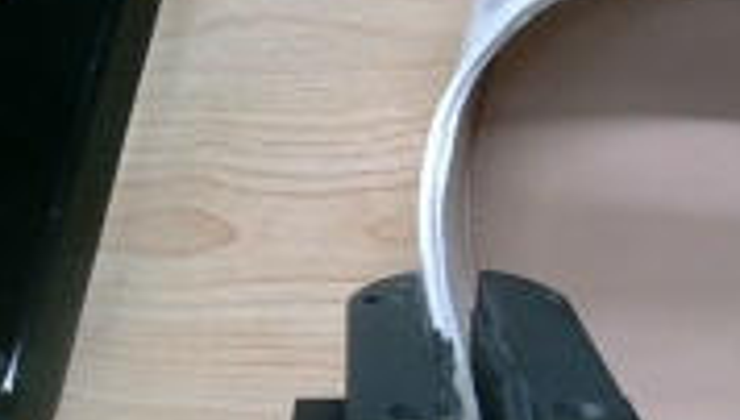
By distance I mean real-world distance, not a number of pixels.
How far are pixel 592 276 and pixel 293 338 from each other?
2.24 inches

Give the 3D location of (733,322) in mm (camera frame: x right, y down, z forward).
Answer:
(54, 17, 132)

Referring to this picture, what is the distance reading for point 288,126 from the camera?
0.625 feet

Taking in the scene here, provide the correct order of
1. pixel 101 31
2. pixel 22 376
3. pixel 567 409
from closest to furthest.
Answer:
1. pixel 567 409
2. pixel 22 376
3. pixel 101 31

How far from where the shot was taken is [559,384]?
0.082 metres

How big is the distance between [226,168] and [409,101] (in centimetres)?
4.1

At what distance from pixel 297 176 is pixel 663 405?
0.087 metres

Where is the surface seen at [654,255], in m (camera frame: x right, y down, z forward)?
(0.046, 0.008, 0.145)

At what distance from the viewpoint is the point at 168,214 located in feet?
0.628

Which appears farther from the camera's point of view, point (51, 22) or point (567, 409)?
point (51, 22)

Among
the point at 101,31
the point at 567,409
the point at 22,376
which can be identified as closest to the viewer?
the point at 567,409

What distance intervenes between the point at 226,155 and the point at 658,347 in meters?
0.099

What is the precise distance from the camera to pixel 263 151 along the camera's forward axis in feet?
0.623

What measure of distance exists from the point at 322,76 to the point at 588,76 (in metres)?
0.059

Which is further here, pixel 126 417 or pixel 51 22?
pixel 51 22

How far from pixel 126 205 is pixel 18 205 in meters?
0.022

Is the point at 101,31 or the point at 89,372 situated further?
the point at 101,31

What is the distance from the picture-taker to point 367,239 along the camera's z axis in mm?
173

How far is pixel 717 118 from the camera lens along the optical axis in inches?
5.93

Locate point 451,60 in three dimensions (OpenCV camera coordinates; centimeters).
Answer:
(1.6, -2.9, 18.4)

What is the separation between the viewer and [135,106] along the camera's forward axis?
208mm

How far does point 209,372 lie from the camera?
0.564ft

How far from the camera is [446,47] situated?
0.186m
